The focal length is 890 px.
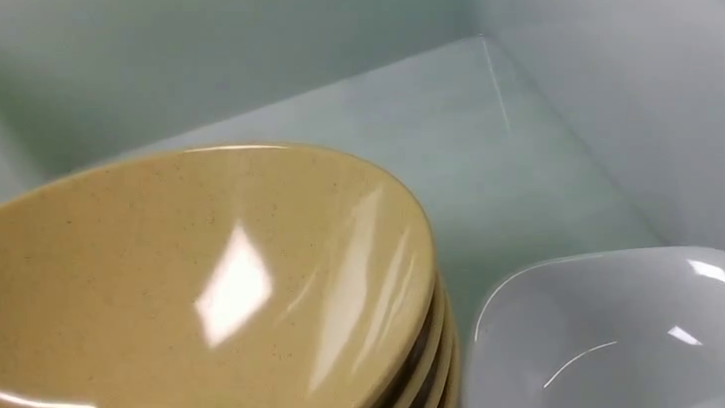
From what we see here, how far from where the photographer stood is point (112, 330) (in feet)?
1.284

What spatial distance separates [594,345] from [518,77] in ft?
0.926

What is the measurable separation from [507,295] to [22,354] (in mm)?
194

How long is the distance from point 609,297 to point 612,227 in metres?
0.113

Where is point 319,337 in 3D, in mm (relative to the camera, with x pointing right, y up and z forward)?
(-17, -52, 360)

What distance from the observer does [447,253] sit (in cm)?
48.9

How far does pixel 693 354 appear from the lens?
348 mm

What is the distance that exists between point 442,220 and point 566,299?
6.05 inches

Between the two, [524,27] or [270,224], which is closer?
[270,224]

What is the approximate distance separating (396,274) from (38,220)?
16.5 cm

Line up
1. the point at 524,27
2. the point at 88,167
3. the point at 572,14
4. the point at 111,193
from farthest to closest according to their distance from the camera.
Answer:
1. the point at 88,167
2. the point at 524,27
3. the point at 572,14
4. the point at 111,193

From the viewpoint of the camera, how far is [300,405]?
35.0cm

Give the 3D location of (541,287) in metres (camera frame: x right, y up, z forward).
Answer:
(0.074, -0.035, 0.368)

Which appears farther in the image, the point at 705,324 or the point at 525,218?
the point at 525,218

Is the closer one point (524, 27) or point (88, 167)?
point (524, 27)

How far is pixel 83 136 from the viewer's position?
654 millimetres

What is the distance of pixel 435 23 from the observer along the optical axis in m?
0.655

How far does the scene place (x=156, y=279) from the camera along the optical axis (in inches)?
15.64

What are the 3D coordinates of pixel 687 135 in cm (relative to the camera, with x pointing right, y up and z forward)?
(14.3, 3.0, 38.2)

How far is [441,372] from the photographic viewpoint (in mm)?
287

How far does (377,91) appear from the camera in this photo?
2.112 ft

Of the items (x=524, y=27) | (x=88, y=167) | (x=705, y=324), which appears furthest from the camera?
(x=88, y=167)

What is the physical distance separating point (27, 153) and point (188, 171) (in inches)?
11.52
